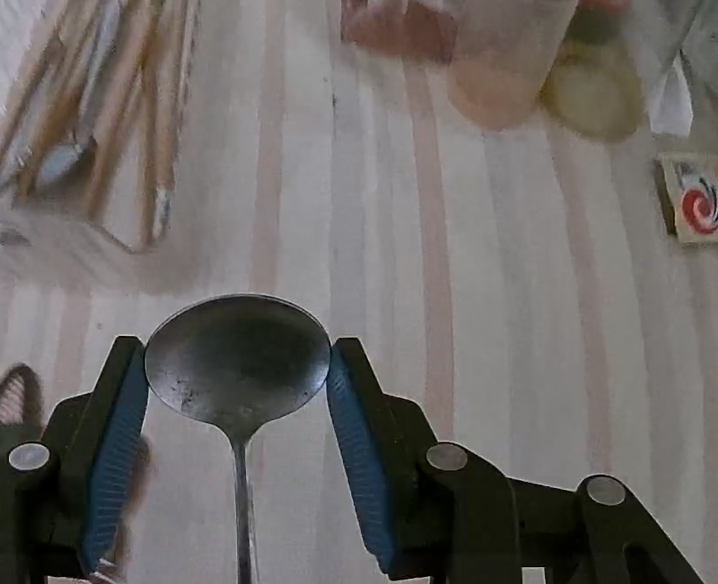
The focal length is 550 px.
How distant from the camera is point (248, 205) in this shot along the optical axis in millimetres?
275

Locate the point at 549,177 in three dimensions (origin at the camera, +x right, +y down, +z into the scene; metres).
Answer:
(0.110, -0.060, 0.292)

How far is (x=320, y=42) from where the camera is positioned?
0.310 m

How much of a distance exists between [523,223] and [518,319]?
0.172ft

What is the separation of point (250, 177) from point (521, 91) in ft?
0.507

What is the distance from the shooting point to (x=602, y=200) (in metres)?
0.290

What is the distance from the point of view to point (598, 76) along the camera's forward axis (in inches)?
12.17

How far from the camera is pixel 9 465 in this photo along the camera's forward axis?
6.7 cm

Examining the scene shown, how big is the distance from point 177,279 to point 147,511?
0.116 metres

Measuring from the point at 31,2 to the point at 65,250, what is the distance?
249 mm

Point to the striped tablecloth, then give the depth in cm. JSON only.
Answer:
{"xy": [330, 178], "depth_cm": 28.3}

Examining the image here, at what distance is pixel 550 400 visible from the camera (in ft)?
0.835

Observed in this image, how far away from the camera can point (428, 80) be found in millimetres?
307

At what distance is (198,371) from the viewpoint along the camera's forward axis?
4.45 inches

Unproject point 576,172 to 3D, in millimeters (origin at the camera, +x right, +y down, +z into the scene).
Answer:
(128, -63, 294)

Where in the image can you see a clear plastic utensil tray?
(27, 151)

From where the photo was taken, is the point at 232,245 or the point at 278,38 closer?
the point at 232,245

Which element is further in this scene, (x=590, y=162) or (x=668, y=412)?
(x=590, y=162)

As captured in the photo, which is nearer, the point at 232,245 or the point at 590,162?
the point at 232,245
